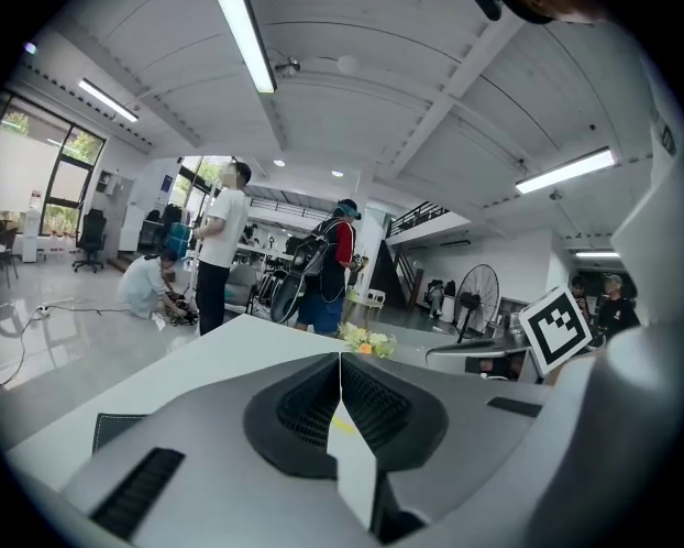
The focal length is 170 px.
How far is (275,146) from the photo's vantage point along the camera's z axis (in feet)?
7.372

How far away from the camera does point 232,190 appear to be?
1096 mm

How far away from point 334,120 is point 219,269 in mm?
2211

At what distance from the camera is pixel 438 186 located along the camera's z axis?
249.8 centimetres

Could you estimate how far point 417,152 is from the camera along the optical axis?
190.9 centimetres

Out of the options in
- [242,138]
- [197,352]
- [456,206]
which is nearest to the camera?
[197,352]

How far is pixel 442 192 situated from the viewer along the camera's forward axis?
2524 mm

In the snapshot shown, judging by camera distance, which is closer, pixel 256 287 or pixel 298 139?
pixel 256 287

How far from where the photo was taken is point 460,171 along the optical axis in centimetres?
193.6

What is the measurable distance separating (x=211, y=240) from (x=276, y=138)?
6.373 feet

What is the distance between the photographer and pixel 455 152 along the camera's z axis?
1.631m

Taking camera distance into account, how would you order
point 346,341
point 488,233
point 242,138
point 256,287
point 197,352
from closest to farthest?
point 197,352
point 346,341
point 256,287
point 242,138
point 488,233

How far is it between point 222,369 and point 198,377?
6.0 centimetres

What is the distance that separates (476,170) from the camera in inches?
69.19

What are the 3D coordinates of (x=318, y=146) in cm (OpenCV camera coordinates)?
(-38.1, -208.3, 231.4)

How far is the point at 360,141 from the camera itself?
2016 millimetres

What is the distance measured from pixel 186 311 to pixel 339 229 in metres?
1.984

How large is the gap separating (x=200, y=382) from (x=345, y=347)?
1.473 feet

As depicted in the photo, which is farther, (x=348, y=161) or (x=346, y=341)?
(x=348, y=161)

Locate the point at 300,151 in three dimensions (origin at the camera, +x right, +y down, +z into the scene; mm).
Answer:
(-678, -2041, 2345)

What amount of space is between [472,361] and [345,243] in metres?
1.232

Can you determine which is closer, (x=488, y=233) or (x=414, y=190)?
(x=414, y=190)

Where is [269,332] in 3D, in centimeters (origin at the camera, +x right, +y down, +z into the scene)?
(-24.9, 20.5, 53.2)
